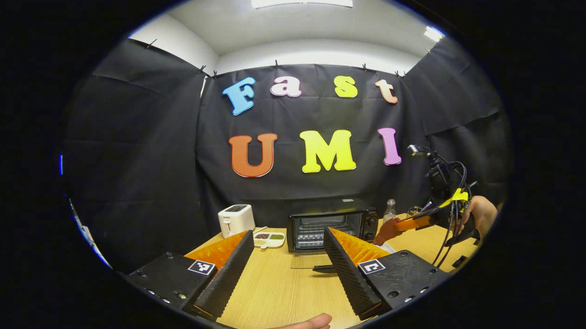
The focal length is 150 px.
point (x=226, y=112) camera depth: 899 mm
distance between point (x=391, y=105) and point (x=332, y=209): 1011 mm
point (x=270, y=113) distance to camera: 907 mm
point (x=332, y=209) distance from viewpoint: 496 mm
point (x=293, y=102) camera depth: 906 mm
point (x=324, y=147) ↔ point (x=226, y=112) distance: 701 mm
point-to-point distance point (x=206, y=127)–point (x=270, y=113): 429 mm
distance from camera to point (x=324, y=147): 874 mm
